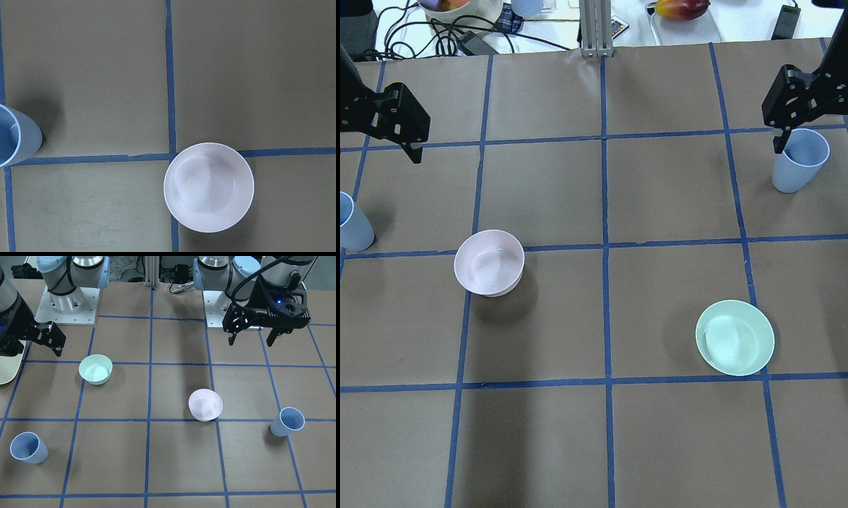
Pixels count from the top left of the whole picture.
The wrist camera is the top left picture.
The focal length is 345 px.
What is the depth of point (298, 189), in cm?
49.7
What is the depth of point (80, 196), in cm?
50.1
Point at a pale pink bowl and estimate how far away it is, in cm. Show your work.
Position in the image: (209, 186)
Edges: (163, 187), (254, 187)
Size in pixels = 254 - 163 = 91 px
Actual size ≈ 12.1 cm
Distance = focal length * actual size / size in pixels = 345 * 12.1 / 91 = 45.9 cm
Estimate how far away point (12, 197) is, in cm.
50.2
